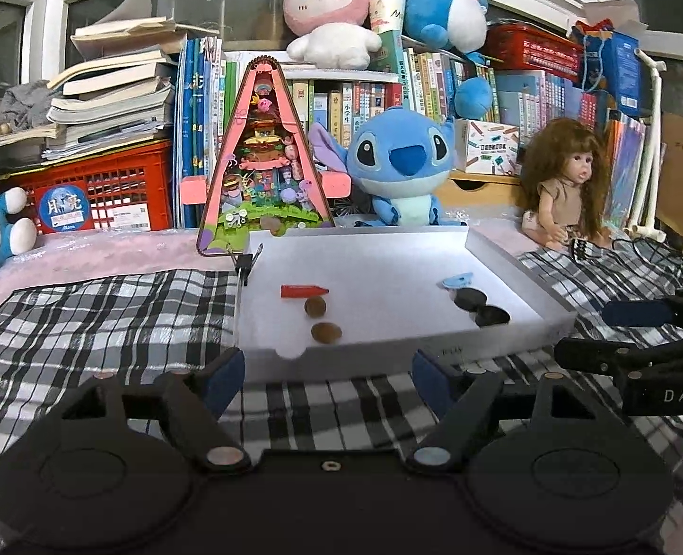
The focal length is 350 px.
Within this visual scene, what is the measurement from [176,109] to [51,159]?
21.2 cm

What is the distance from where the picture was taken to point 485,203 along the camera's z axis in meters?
0.592

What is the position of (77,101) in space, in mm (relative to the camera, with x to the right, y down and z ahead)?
(-377, -252, 353)

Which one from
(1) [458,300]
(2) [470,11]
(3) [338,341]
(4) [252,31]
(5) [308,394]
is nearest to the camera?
(5) [308,394]

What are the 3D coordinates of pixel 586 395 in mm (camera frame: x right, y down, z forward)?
(65, 32, 73)

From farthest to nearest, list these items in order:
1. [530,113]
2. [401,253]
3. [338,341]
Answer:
[530,113] > [401,253] > [338,341]

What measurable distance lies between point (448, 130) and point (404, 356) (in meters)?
0.389

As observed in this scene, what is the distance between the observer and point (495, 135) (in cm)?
55.7

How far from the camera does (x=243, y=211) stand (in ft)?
1.373

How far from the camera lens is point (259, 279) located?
1.179ft

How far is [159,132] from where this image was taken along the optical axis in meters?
0.413

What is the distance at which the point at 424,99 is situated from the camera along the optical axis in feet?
1.855

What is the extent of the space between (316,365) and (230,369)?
12.0 cm

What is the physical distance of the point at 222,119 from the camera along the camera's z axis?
45.4 cm

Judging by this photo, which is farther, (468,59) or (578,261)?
(468,59)

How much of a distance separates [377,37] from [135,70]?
40.2 cm

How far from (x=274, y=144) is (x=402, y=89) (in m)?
0.267

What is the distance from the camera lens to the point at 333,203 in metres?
0.559

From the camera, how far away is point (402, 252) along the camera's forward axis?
17.25 inches

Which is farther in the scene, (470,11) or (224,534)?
(470,11)

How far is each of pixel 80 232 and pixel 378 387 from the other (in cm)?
49.6

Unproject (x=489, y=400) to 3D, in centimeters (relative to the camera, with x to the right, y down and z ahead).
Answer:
(3.8, 3.1, 8.0)

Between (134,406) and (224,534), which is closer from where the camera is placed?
(224,534)
